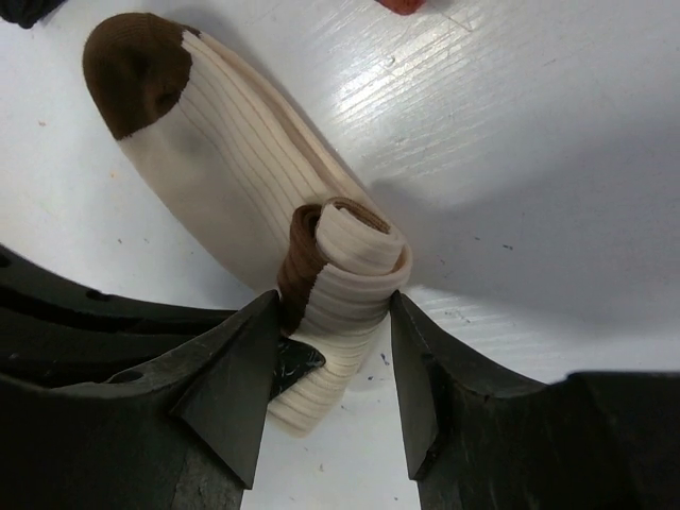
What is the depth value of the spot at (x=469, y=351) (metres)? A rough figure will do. 0.09 metres
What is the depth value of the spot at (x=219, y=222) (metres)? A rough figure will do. 0.18 metres
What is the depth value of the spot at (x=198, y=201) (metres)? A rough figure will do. 0.18 metres
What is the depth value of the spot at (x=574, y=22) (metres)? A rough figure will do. 0.10 metres
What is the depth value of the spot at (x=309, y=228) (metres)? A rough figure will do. 0.14 metres
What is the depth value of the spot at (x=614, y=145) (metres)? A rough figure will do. 0.11 metres
